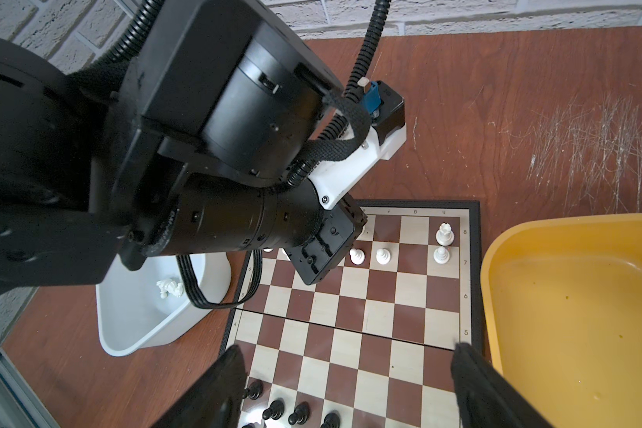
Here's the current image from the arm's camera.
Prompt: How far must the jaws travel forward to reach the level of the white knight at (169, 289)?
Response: Roughly 24.3 cm.

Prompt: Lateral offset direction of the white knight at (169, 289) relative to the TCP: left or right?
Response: The answer is left.

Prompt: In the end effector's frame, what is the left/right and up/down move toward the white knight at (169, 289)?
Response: The gripper should go 26.2 cm to the left and 19.1 cm down.

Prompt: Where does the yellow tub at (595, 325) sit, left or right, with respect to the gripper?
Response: Right!

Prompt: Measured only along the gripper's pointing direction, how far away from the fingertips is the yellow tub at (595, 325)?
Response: Approx. 9.9 cm.

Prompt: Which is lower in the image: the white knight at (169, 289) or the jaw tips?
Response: In the image, the jaw tips appear lower than the white knight at (169, 289).

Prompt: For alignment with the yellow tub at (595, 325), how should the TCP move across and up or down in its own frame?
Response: To center the yellow tub at (595, 325) on the tool axis, the gripper moves 22.1 cm to the right and 10.1 cm down.

